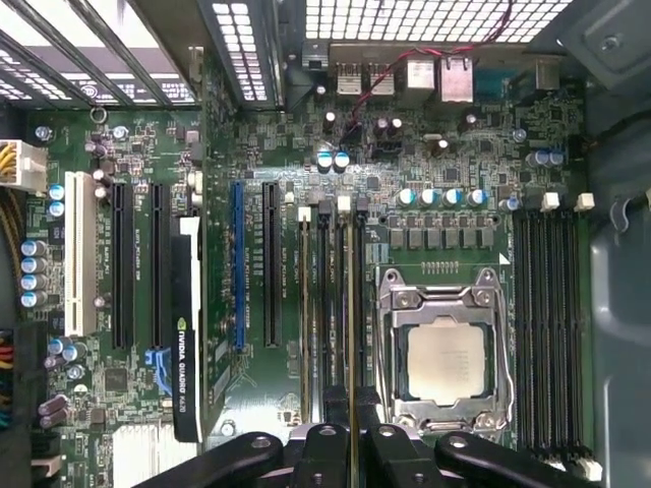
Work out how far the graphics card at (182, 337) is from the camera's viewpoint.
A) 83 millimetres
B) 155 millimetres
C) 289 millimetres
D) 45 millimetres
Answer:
B
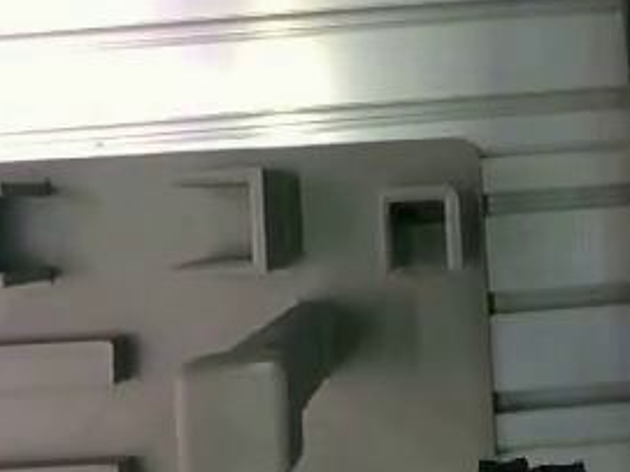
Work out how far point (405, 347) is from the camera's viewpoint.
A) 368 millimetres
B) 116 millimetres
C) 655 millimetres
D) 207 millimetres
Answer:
A
